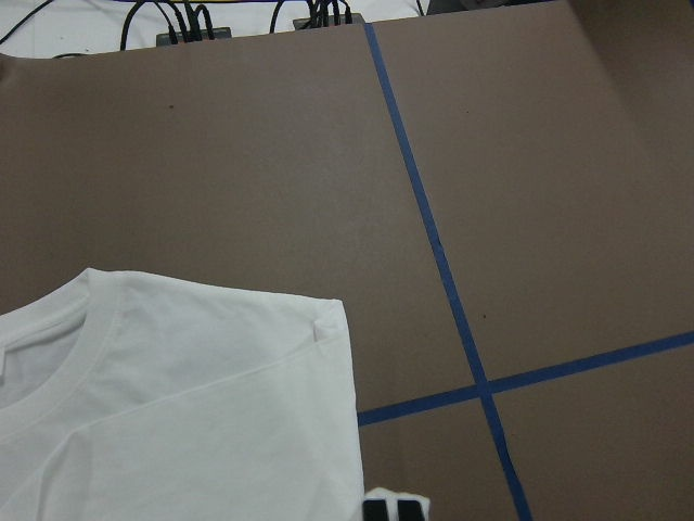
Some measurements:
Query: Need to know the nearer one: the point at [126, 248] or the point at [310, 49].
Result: The point at [126, 248]
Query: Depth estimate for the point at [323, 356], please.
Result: 15.8 inches
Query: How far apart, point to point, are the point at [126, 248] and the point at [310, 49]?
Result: 11.0 inches
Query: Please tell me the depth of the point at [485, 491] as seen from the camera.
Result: 14.6 inches
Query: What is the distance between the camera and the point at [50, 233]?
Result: 16.8 inches
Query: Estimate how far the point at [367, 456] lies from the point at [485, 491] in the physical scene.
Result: 3.6 inches
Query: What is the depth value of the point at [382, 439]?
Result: 15.0 inches
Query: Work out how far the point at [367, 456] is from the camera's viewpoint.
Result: 14.8 inches
